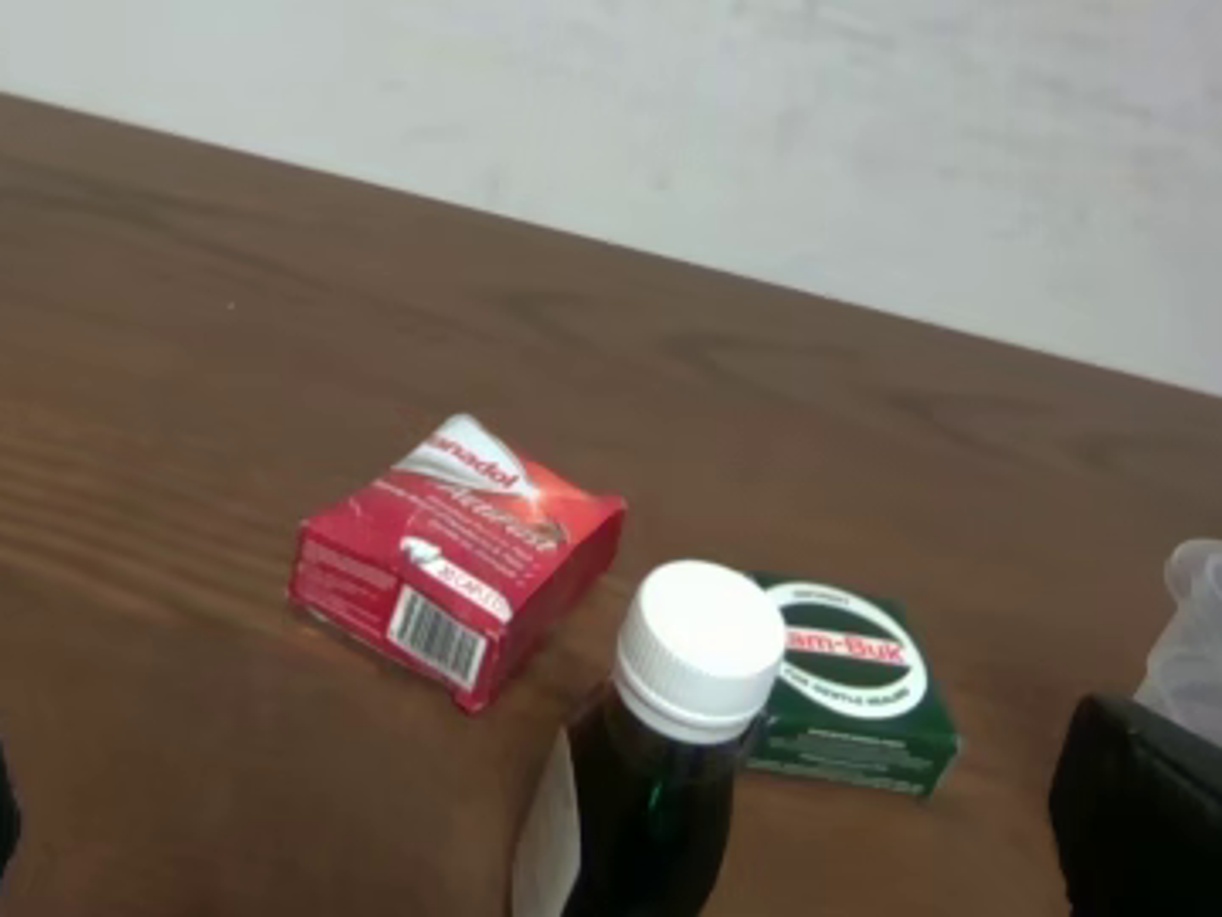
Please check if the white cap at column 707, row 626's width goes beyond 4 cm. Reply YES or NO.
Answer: NO
